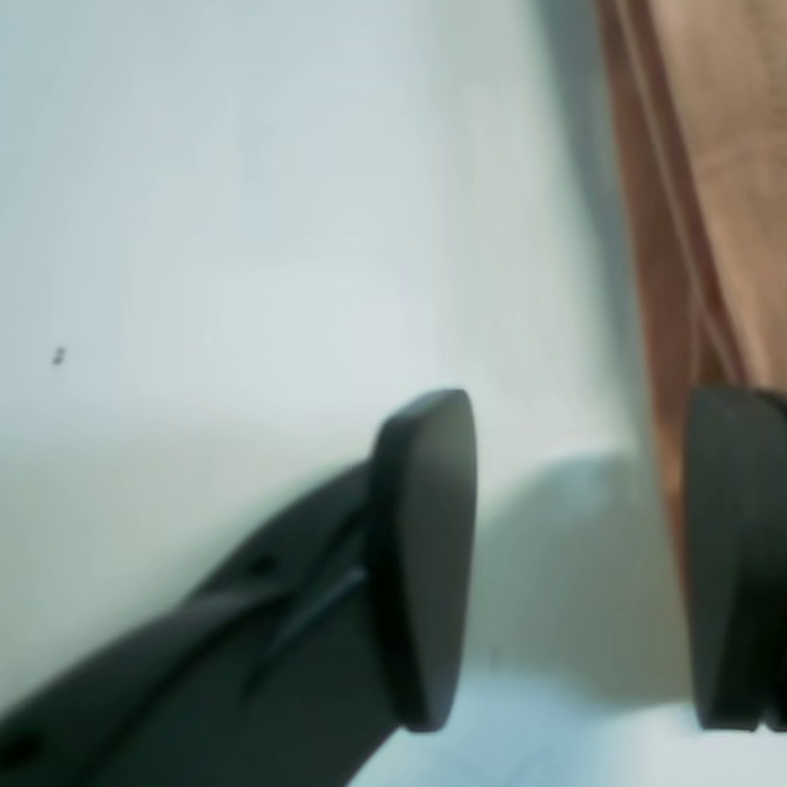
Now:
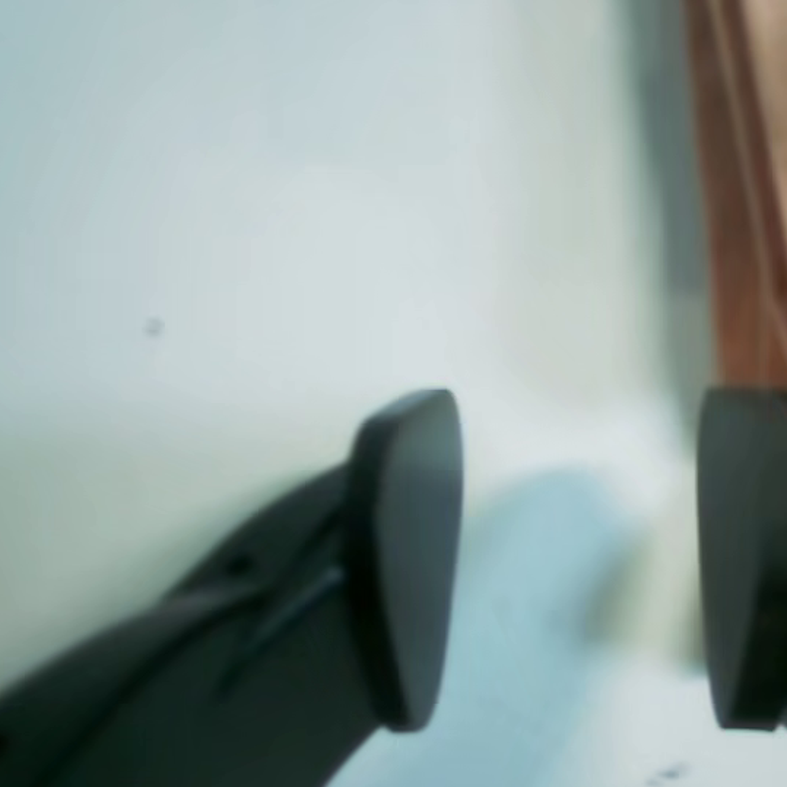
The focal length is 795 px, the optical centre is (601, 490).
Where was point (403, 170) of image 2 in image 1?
[338, 183]
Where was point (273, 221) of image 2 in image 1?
[202, 239]
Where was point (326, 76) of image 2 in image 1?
[256, 88]
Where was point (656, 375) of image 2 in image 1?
[607, 393]
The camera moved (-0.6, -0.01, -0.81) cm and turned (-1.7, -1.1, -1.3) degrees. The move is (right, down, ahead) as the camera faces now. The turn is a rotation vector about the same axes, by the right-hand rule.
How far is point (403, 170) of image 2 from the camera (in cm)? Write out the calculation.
Match in image 1: (338, 183)
Lens distortion: small
With the camera's turn undone = (338, 183) rotated by (1.7, 1.1, 1.3) degrees = (359, 152)
Parallax in x = 359 - 403 = -44 px
Pixels from centre = 359 - 601 = -242 px
Depth = (focal length · move right - pixels from centre · move ahead) / parallax = (795 · (-0.6) - (-242) · (-0.81)) / (-44) = (-477 - 196.02) / (-44) = -673.02 / (-44) = 15.3 cm
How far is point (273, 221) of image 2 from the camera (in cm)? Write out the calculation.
Match in image 1: (202, 239)
Lens distortion: small
With the camera's turn undone = (202, 239) rotated by (1.7, 1.1, 1.3) degrees = (223, 206)
Parallax in x = 223 - 273 = -50 px
Pixels from centre = 223 - 601 = -378 px
Depth = (focal length · move right - pixels from centre · move ahead) / parallax = (795 · (-0.6) - (-378) · (-0.81)) / (-50) = (-477 - 306.18) / (-50) = -783.18 / (-50) = 15.7 cm
